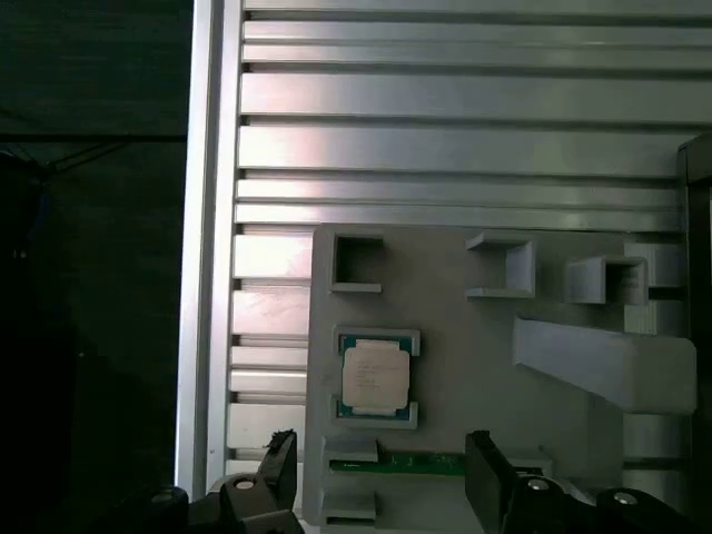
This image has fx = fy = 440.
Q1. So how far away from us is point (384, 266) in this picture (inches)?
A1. 12.1 in

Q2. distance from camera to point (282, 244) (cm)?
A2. 31.6 cm

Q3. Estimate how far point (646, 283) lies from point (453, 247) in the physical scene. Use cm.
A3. 11.9 cm

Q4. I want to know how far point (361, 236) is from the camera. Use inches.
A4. 10.8 in

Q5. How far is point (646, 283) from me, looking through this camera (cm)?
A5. 26.5 cm

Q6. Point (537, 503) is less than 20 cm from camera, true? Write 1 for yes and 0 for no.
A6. 1

